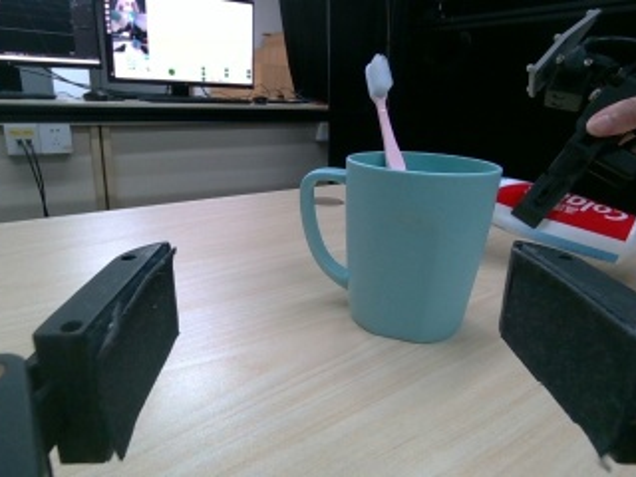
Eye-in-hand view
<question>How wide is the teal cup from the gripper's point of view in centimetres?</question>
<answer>11.1 cm</answer>
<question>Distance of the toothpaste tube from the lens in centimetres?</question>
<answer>32.1 cm</answer>
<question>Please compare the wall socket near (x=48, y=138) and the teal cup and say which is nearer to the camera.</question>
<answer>the teal cup</answer>
